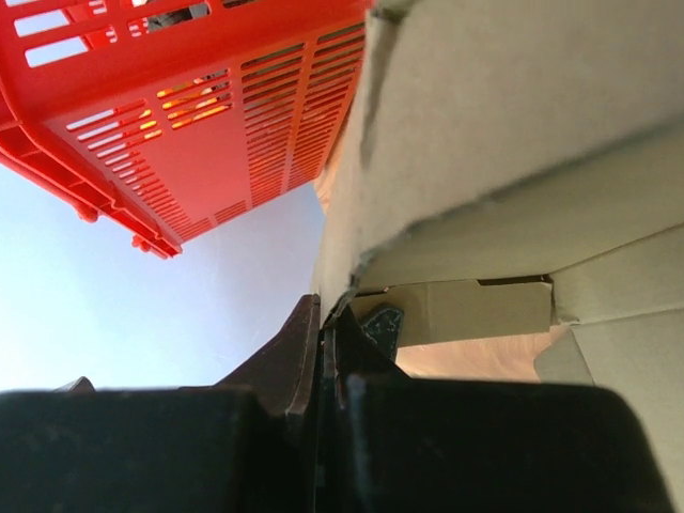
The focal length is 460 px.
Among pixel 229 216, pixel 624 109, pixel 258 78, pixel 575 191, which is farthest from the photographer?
pixel 229 216

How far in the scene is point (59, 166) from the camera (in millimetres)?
247

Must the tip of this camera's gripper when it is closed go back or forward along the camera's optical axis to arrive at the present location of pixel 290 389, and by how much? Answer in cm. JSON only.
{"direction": "back", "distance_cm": 7.4}

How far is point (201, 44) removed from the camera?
234mm

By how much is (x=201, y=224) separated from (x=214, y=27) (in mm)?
348

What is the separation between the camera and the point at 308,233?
78.9 cm

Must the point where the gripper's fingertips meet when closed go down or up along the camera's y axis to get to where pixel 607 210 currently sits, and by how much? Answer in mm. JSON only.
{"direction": "up", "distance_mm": 33}

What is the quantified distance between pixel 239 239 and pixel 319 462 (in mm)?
706

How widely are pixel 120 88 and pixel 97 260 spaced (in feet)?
1.934

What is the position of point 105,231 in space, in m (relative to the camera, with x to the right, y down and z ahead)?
(-0.390, -0.041, 0.736)

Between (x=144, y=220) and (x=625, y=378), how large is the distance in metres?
0.387

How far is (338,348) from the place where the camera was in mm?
97

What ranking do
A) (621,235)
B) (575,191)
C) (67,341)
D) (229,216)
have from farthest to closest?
(67,341)
(229,216)
(621,235)
(575,191)

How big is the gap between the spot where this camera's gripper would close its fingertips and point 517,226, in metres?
0.082

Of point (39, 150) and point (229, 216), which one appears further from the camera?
point (229, 216)

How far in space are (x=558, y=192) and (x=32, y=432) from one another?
148 mm

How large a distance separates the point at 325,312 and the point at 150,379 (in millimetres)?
695

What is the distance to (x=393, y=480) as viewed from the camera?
3.0 cm

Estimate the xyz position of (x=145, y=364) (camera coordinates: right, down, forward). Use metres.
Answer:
(-0.315, 0.174, 0.722)

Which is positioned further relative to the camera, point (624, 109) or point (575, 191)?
point (575, 191)

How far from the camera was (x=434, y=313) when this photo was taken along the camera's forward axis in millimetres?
228

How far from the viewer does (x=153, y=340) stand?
72.8 cm

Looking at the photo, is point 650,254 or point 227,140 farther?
point 227,140

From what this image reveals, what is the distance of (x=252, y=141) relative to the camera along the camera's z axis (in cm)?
38.3

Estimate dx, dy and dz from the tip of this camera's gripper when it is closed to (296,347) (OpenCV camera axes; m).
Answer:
(0.003, 0.002, -0.050)

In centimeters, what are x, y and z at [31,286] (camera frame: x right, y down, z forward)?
(-49.7, 4.9, 70.8)

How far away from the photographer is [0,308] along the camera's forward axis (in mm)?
696
